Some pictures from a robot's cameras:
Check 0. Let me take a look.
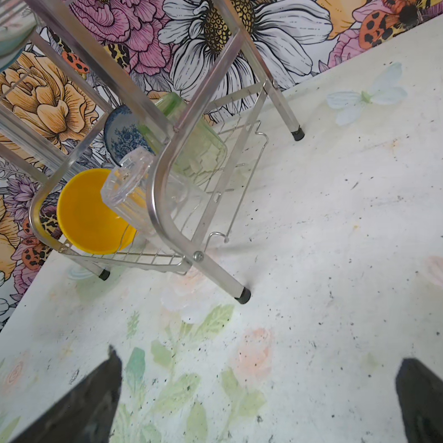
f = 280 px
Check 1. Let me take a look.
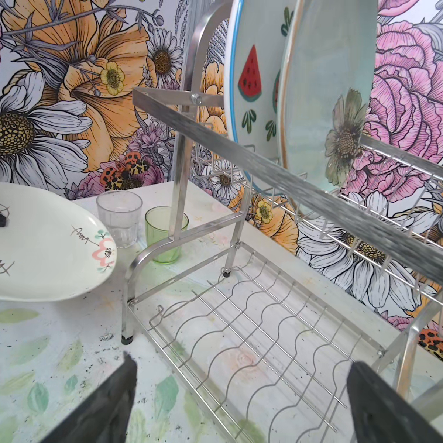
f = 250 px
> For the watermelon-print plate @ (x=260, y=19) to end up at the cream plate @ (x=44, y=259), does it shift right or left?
left
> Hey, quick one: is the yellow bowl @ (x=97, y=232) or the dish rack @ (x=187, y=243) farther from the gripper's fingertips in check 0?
the yellow bowl
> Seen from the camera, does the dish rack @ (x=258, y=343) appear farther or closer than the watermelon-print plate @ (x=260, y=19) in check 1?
farther
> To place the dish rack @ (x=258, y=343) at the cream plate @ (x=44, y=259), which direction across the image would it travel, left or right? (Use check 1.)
left
